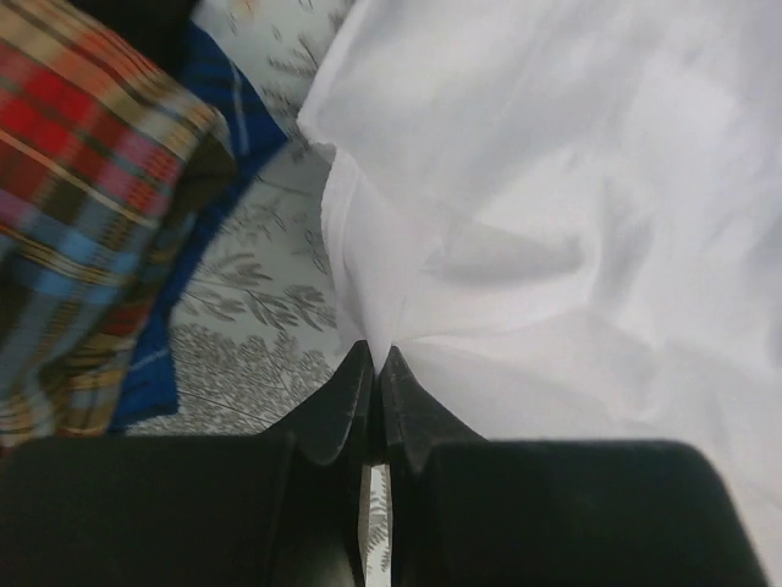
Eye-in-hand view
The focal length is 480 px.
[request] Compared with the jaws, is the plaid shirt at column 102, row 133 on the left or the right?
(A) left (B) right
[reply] (A)
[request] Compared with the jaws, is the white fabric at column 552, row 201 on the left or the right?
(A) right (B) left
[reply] (A)
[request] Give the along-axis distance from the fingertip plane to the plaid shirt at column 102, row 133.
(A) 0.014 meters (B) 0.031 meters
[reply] (B)
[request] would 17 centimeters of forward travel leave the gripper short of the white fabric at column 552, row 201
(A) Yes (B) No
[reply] (B)
